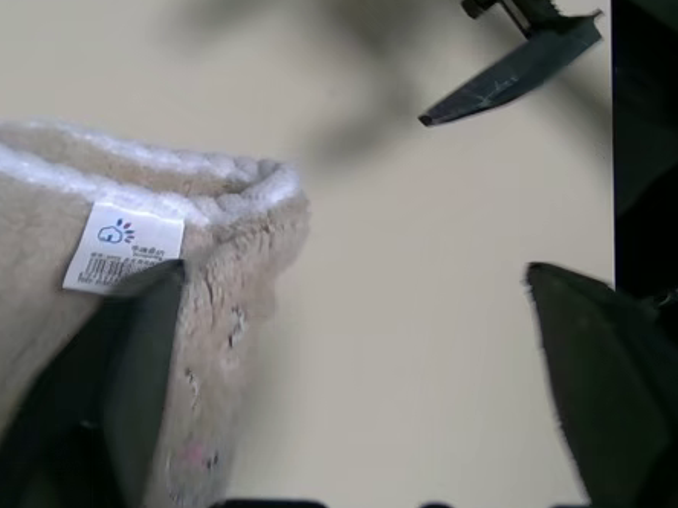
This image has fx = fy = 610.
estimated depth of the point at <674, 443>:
8 centimeters
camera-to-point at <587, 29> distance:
22 centimeters
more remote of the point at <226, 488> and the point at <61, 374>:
The point at <226, 488>
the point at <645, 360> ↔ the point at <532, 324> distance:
21 centimeters
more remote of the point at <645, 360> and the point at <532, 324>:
The point at <532, 324>
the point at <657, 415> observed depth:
8 centimeters
